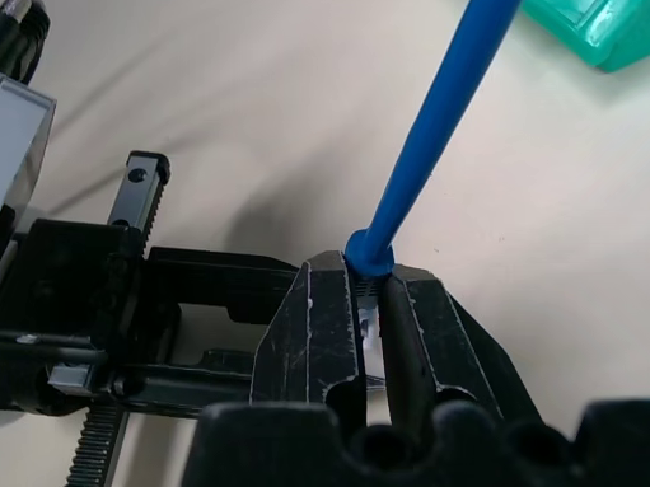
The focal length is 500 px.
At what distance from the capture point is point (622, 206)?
6.48 inches

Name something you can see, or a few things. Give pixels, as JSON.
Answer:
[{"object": "thin light-blue network cable", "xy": [442, 111]}]

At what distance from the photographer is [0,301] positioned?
0.129 metres

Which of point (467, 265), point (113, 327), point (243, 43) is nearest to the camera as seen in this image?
point (113, 327)

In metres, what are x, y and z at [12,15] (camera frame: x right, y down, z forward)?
(-0.077, -0.056, 0.125)

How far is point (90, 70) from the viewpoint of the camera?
0.249 metres

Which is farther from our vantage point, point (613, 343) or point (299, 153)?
point (299, 153)

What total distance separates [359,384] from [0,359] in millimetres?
109

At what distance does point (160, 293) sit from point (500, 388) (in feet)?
0.404

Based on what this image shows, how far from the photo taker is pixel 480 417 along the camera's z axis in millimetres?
61

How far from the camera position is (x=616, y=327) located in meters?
0.146

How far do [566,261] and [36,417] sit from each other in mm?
180

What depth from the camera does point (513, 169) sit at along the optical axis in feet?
0.589

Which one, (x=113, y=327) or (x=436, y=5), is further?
(x=436, y=5)

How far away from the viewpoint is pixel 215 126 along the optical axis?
216mm

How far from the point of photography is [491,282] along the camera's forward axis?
16.0 centimetres

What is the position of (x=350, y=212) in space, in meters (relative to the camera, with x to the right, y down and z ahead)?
(0.009, -0.011, 0.184)

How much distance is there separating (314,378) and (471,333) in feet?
0.087
